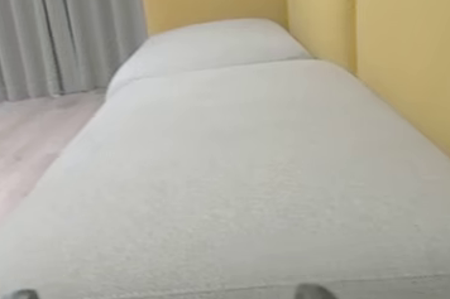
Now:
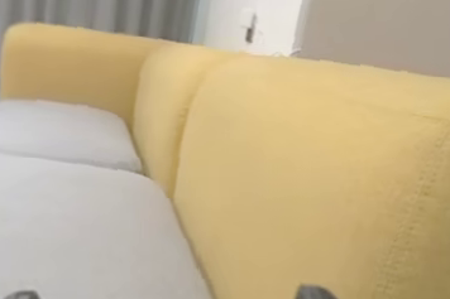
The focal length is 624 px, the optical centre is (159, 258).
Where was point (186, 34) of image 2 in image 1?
out of view
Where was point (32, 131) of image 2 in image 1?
[190, 50]
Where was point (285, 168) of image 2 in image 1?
out of view
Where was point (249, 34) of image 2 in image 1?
out of view
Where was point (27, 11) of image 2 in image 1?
out of view
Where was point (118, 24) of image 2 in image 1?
out of view
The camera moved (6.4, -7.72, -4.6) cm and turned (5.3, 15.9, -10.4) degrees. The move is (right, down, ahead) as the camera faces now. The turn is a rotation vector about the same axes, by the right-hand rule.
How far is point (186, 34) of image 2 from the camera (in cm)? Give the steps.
In image 1: out of view, so can't triangulate
Depth ~ 344.9 cm
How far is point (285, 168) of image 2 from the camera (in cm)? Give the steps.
In image 1: out of view, so can't triangulate
Depth ~ 75.9 cm
